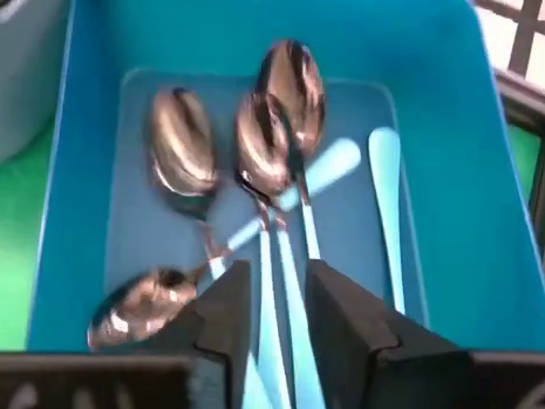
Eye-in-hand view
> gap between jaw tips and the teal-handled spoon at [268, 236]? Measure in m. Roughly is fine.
approx 0.09 m
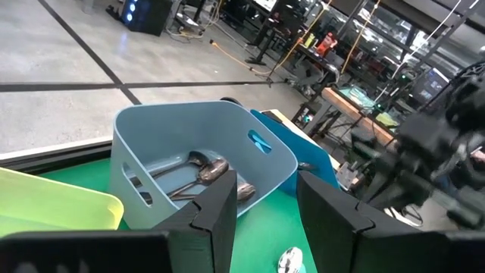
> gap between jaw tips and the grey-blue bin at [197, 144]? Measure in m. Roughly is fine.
approx 0.38 m
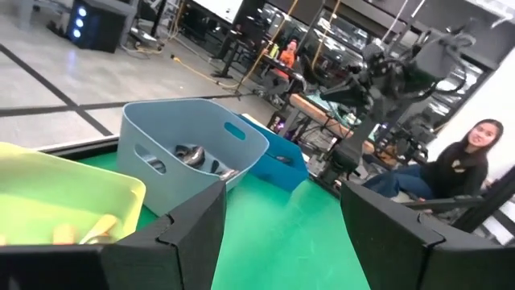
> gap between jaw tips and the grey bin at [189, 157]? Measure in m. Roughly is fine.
approx 0.45 m
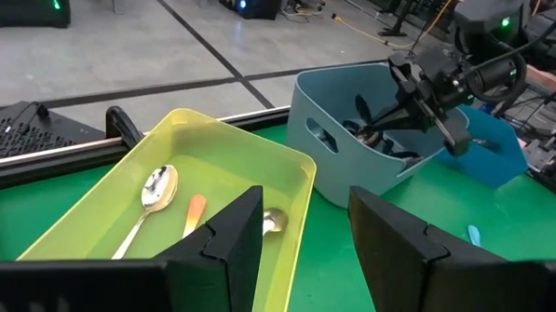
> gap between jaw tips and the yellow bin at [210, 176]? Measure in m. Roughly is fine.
approx 0.29 m
